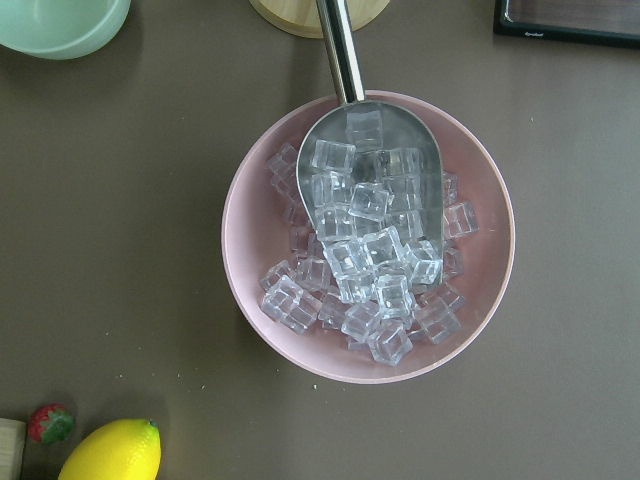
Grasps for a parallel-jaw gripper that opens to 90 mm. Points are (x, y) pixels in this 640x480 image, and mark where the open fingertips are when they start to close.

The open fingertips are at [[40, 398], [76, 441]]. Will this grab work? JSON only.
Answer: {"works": true}

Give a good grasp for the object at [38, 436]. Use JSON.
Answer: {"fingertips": [[22, 422], [93, 414]]}

